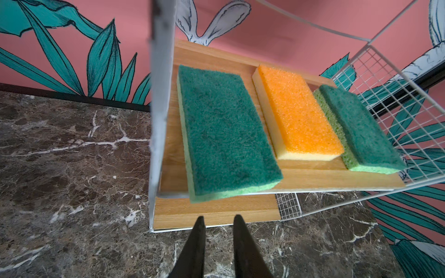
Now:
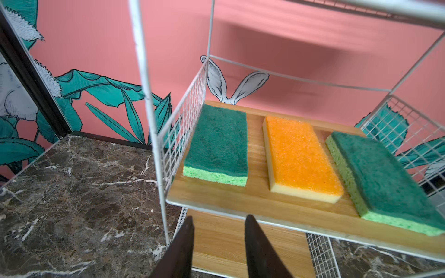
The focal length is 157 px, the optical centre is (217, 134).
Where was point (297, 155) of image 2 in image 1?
[300, 113]
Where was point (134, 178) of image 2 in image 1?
[80, 142]
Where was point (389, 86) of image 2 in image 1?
[357, 38]
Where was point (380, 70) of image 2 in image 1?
[358, 18]
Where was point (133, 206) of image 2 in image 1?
[87, 176]
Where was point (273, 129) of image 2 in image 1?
[272, 81]
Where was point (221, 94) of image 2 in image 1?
[190, 29]
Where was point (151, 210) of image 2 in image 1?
[114, 177]
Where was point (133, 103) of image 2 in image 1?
[51, 32]
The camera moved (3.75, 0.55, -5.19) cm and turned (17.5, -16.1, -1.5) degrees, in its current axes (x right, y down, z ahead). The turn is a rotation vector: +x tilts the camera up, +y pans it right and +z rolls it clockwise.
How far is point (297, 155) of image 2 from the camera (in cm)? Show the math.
In image 1: (300, 113)
Lens distortion: small
Corrected for the turn = (300, 113) rotated by (-17.5, 16.1, 1.5) degrees = (370, 166)
Shift in x = 370 - 297 = 73 px
Pixels from centre = 370 - 217 = 153 px
Depth = (focal length * move right - pixels from centre * move ahead) / shift = (157 * 3.75 - 153 * (-5.19)) / 73 = (588.75 - (-794.07)) / 73 = 1382.82 / 73 = 18.9 cm
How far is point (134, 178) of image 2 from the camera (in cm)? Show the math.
In image 1: (80, 142)
Lens distortion: small
Corrected for the turn = (80, 142) rotated by (-17.5, 16.1, 1.5) degrees = (138, 184)
Shift in y = 184 - 178 = 6 px, too small to triangulate
Estimated depth ~ 43.4 cm
